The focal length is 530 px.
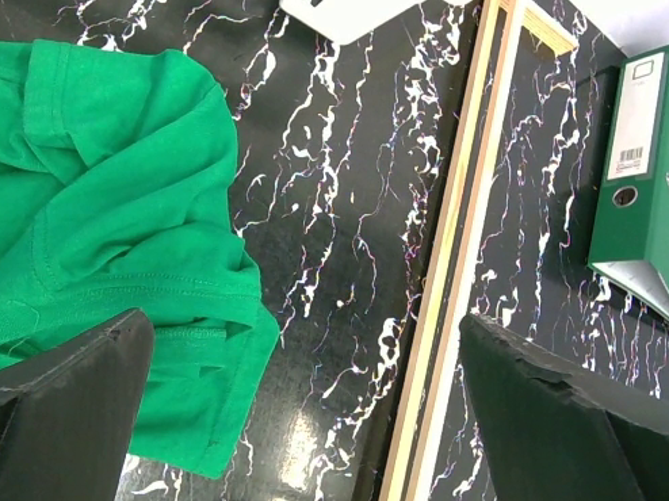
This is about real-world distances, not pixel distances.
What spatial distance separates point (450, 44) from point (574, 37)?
243 mm

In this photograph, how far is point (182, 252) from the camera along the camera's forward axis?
29.6 centimetres

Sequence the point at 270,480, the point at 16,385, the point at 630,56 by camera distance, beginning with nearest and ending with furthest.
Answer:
1. the point at 16,385
2. the point at 270,480
3. the point at 630,56

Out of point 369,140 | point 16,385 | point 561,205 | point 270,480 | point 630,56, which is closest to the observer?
point 16,385

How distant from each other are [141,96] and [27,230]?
0.109 m

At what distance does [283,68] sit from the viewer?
1.478ft

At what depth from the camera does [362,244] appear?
0.472m

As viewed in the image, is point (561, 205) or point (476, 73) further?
point (561, 205)

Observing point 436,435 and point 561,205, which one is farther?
point 561,205

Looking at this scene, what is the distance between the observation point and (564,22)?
694 millimetres

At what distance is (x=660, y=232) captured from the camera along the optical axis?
615 mm

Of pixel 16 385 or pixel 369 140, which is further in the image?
pixel 369 140

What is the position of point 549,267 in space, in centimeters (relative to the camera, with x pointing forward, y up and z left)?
(61.1, -1.9, -24.5)

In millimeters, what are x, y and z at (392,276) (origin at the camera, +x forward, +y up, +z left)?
(486, -24, -52)

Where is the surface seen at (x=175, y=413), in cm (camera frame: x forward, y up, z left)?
(36.2, -11.3, 11.1)

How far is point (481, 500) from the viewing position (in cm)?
51.2

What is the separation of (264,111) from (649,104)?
523 millimetres

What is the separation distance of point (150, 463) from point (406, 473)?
0.687 ft

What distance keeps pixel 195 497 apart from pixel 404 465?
173 millimetres

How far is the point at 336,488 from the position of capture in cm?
42.8

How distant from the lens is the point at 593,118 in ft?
2.306

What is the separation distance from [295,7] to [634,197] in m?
0.460

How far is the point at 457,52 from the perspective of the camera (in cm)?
57.2
